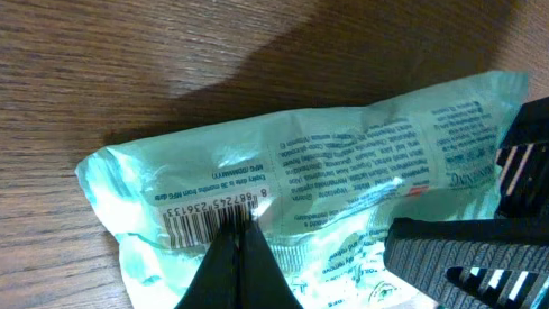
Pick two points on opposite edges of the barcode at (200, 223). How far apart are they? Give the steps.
Physical size ~ 2.2 cm
Endpoints: (165, 230), (250, 214)
Apparent size = sqrt((250 - 165)**2 + (230 - 214)**2) = 86 px
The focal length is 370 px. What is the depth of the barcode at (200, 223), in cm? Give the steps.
Depth = focal length * physical size / apparent size = 370 * 2.2 / 86 = 9.5 cm
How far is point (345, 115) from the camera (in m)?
0.106
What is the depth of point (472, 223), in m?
0.095
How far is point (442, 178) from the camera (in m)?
0.103
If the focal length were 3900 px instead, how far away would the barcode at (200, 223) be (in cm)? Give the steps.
Depth = focal length * physical size / apparent size = 3900 * 2.2 / 86 = 99.8 cm
